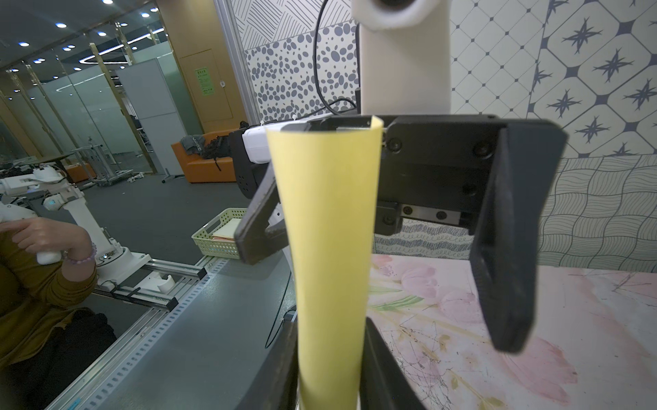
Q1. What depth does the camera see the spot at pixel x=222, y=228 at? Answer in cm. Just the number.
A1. 96.8

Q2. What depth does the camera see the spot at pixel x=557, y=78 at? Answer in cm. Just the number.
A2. 46.3

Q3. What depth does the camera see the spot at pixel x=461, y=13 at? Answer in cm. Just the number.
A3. 46.2

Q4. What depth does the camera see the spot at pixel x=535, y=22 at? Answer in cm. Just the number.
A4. 43.6

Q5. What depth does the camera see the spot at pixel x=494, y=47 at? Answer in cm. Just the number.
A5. 47.0

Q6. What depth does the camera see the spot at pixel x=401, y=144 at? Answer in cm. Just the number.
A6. 11.8

